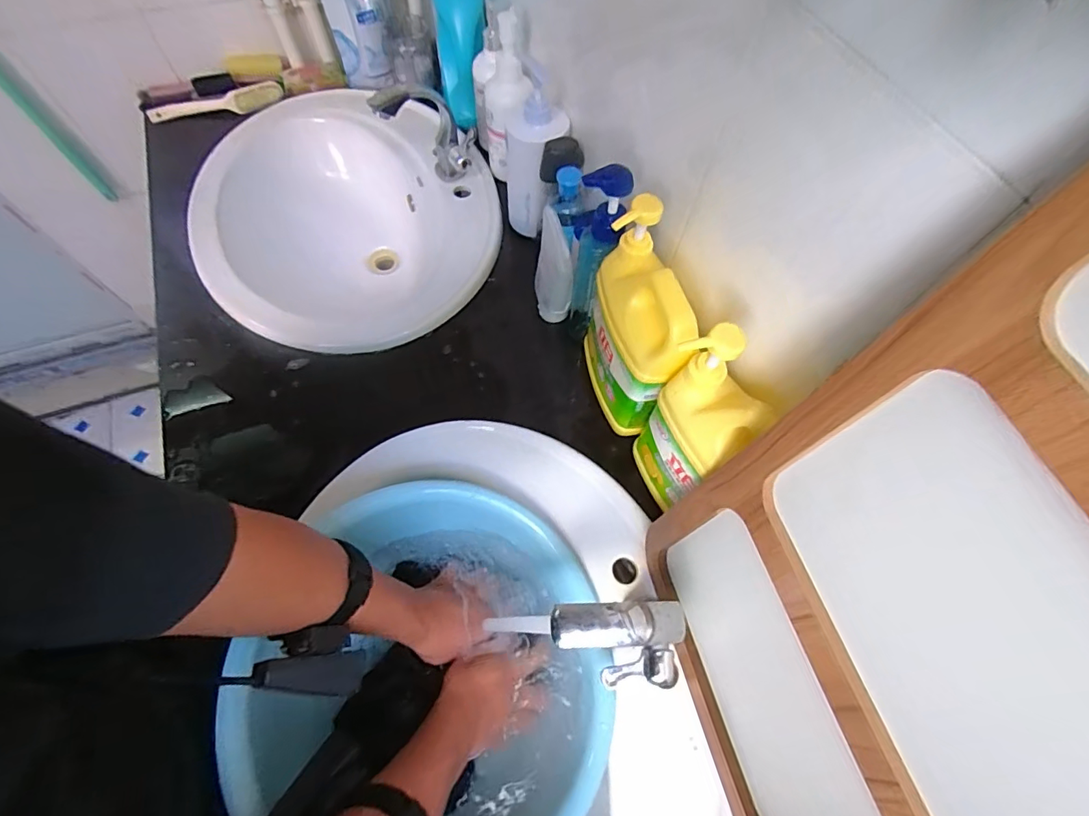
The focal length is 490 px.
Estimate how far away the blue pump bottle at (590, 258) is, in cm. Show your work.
Edges: (620, 164), (573, 337)
Real size ≈ 20.9 cm
Size in the image = sqrt((620 - 573)^2 + (337 - 164)^2) = 179 px
Distance = focal length * real size / size in the image = 490 * 20.9 / 179 = 57.2 cm
